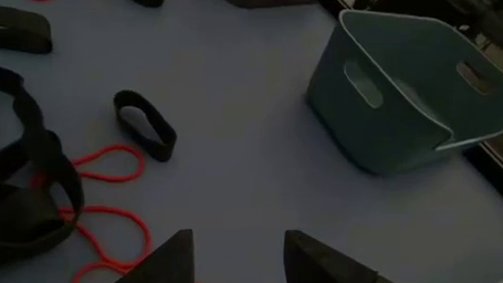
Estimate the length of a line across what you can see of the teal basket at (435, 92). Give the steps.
Actual size ≈ 15.5 cm
Edge pixels: (334, 31), (463, 148)
Size in pixels = √((463 − 334)² + (148 − 31)²) = 174 px
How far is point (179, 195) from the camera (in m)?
0.24
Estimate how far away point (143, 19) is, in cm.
34.3
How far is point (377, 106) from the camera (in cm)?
28.7
